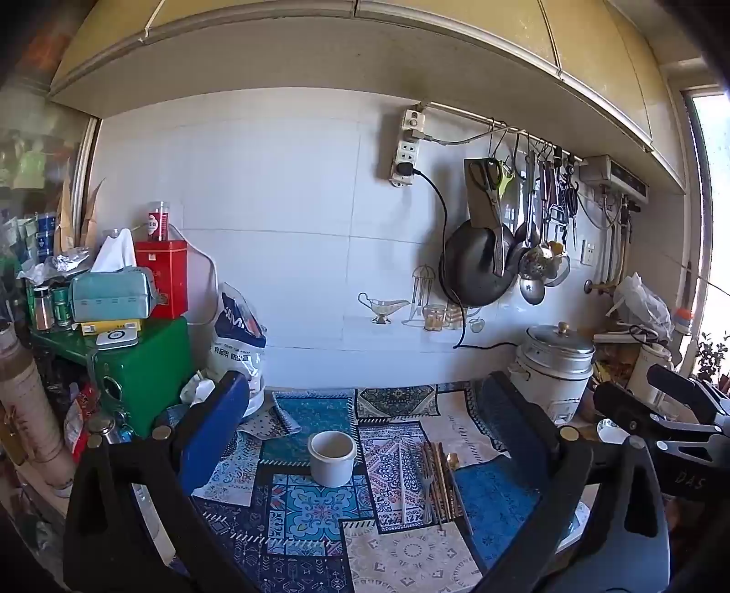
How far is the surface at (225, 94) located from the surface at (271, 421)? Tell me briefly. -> My estimate is 85.6 centimetres.
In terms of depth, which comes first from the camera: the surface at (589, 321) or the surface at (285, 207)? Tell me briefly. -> The surface at (285, 207) is nearer the lens.
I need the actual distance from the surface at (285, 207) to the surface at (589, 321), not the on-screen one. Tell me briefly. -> It's about 111.5 centimetres.
